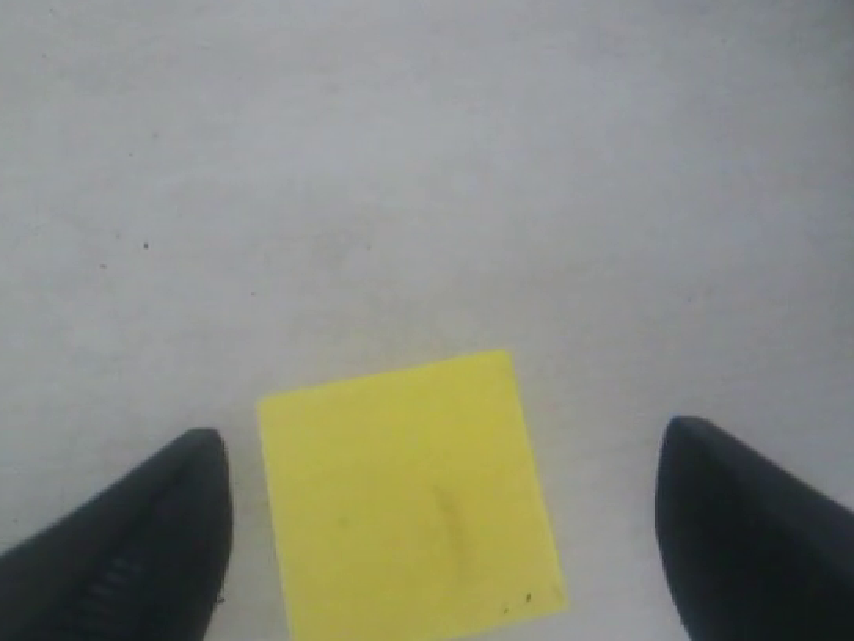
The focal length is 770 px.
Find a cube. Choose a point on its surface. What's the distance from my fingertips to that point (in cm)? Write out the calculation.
Where the fingertips would meet: pixel (463, 519), depth ≈ 12.0 cm
Cube: pixel (410, 508), depth ≈ 16.6 cm
Ahead = object depth − fingertip depth = 16.6 − 12.0 = 4.6 cm
Right of the fingertips ≈ -1.1 cm
Down from the fingertips ≈ 1.0 cm
Total distance = √(ahead² + right² + down²) = √(4.6² + (-1.1)² + 1.0²) = 4.8 cm
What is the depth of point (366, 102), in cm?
26.3
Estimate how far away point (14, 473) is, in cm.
22.2
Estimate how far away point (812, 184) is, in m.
0.264
